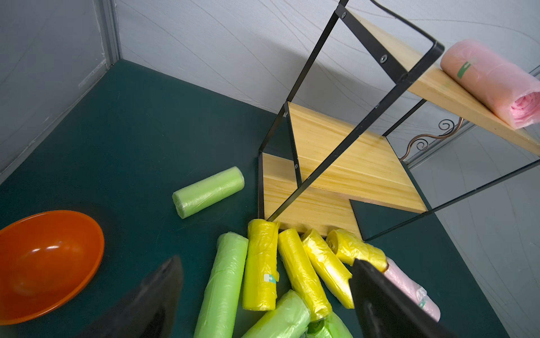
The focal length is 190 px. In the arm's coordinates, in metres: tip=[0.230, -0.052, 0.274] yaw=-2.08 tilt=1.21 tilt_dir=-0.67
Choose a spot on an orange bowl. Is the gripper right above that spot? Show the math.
Orange bowl: pixel (44, 263)
Spot straight below the gripper: (201, 313)
Gap right in the image: about -0.203 m
Gap up in the image: about 0.044 m
Image right, in the arm's axes = (cos(yaw), sin(yaw)) = (cos(-2.08), sin(-2.08)) = (-0.487, -0.873)
Image up, in the arm's axes = (-sin(yaw), cos(yaw)) = (0.873, -0.487)
Move = gap right * image right + gap up * image up = -0.203 * (-0.487, -0.873) + 0.044 * (0.873, -0.487) = (0.137, 0.156) m
Target = tip + move = (0.230, -0.052) + (0.137, 0.156) = (0.367, 0.104) m
Length of the move = sqrt(0.137^2 + 0.156^2) = 0.208 m
Lined up (within 0.02 m)? 0.208 >= 0.02, so no
